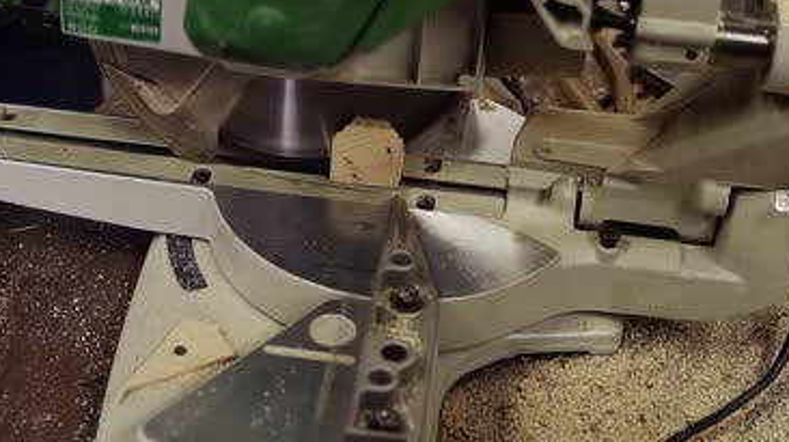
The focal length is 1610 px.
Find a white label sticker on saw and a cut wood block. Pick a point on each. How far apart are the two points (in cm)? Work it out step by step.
White label sticker on saw: at (111, 16), depth: about 107.0 cm
Cut wood block: at (367, 154), depth: about 112.6 cm
Offset in the image plane: about 19.4 cm
Depth offset = 112.6 - 107.0 = 5.6 cm
Distance = sqrt(offset in the image plane^2 + depth offset^2) = sqrt(19.4^2 + 5.6^2) = 20.2 cm
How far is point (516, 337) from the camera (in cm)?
110.7
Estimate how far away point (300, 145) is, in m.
1.167
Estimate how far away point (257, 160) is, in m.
1.163
